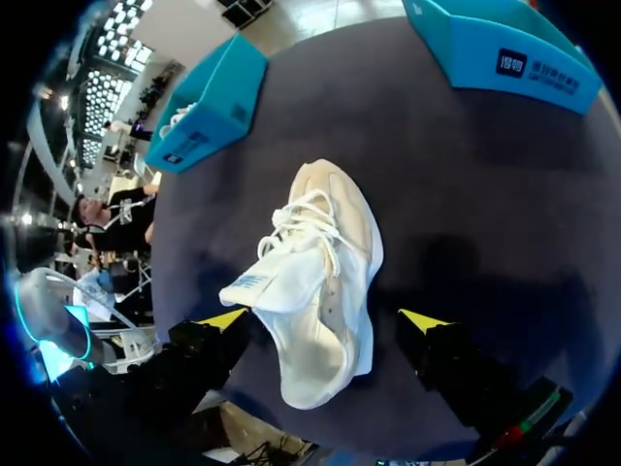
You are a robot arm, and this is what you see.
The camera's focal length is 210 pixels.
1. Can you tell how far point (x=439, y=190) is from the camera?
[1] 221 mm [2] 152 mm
[1] 221 mm
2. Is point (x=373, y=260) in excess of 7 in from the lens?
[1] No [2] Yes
[2] Yes
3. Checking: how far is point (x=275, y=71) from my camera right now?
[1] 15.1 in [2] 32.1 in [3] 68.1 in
[1] 15.1 in
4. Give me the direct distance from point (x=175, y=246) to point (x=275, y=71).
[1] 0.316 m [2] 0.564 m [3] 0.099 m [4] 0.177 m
[2] 0.564 m
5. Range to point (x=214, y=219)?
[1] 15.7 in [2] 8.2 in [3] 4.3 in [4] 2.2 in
[1] 15.7 in
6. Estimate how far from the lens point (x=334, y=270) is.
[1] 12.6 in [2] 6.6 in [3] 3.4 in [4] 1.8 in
[2] 6.6 in
